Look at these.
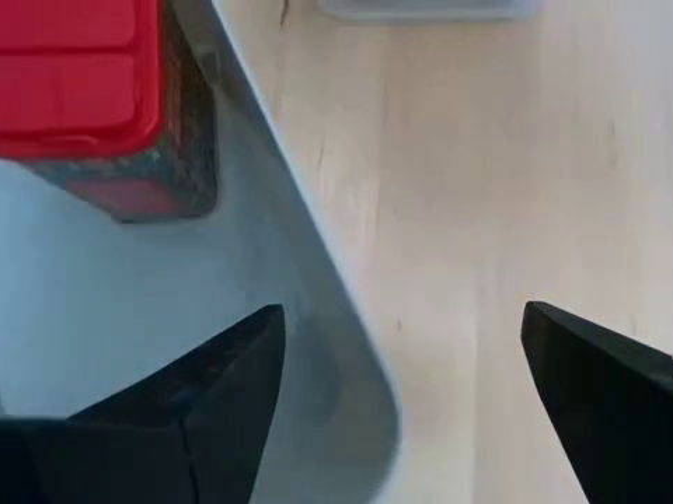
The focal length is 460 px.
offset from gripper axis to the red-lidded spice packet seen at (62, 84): 87 mm to the left, 55 mm up
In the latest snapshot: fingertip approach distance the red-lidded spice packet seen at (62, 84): 30 mm
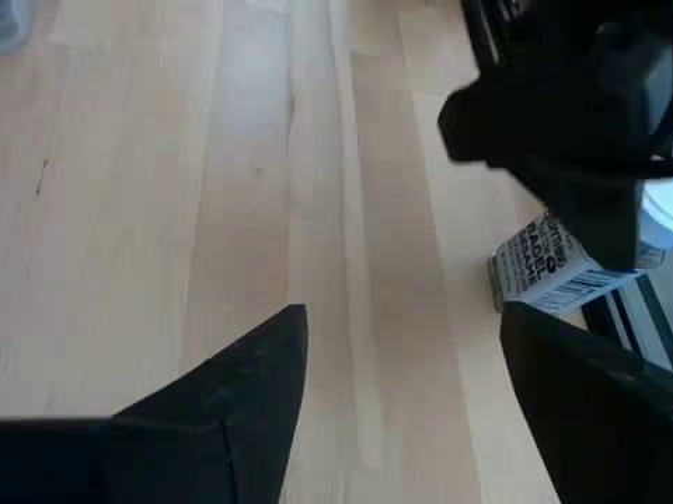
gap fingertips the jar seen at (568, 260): 148 mm
